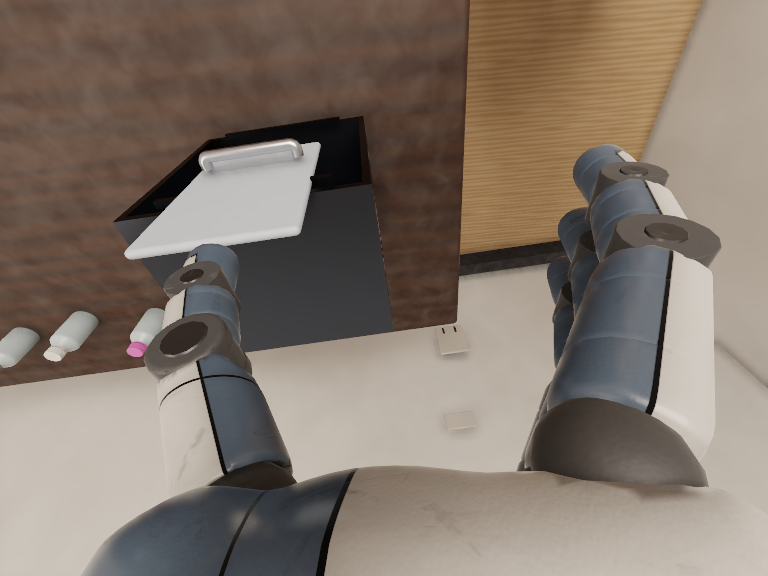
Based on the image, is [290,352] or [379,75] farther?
[290,352]

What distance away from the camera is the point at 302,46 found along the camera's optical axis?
0.429 m

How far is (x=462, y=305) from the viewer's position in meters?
1.416

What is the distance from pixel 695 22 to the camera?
1.049 m

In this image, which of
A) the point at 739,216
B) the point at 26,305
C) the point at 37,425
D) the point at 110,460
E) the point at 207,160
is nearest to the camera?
the point at 207,160

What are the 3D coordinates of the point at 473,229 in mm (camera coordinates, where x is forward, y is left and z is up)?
(1496, -416, 272)

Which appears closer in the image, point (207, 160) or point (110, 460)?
point (207, 160)

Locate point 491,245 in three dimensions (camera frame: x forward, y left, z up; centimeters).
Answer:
(156.2, -52.1, 20.6)

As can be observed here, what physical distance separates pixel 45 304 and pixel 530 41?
1499 millimetres

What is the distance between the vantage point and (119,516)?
0.938m

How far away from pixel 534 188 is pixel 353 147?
44.87 inches

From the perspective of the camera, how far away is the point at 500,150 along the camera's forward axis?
127.2 centimetres

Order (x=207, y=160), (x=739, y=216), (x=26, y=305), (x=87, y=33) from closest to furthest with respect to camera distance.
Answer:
(x=207, y=160)
(x=87, y=33)
(x=26, y=305)
(x=739, y=216)

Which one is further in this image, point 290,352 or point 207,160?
point 290,352

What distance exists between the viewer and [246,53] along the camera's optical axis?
0.429 metres

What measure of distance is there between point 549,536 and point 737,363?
1.566 meters

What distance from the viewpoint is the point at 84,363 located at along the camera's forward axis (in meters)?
0.794

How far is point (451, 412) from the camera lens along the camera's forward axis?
1.055 m

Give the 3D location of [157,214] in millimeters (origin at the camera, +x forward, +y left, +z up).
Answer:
(296, 208, 68)

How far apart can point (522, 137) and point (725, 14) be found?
60.8 cm

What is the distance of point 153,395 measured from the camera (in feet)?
4.100

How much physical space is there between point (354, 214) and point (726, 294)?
1401 millimetres

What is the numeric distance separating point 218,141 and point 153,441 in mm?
1108
